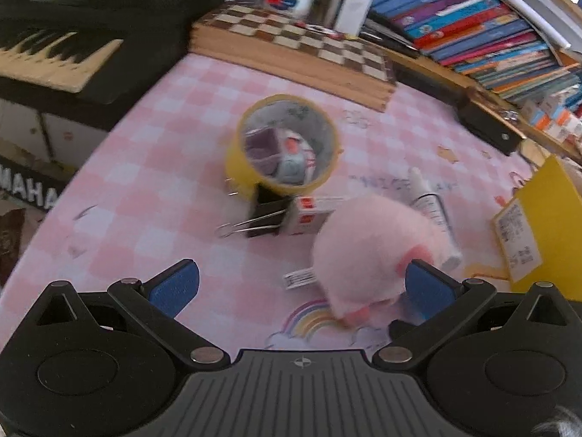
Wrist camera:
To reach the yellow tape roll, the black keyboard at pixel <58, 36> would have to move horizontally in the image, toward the right.
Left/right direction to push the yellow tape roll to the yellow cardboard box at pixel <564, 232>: right.
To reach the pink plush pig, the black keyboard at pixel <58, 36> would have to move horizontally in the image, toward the right.
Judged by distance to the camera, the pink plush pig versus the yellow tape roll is closer.
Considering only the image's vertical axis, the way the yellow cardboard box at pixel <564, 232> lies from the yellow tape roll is down.
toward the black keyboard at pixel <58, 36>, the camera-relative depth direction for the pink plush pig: farther
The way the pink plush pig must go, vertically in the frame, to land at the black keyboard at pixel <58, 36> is up.
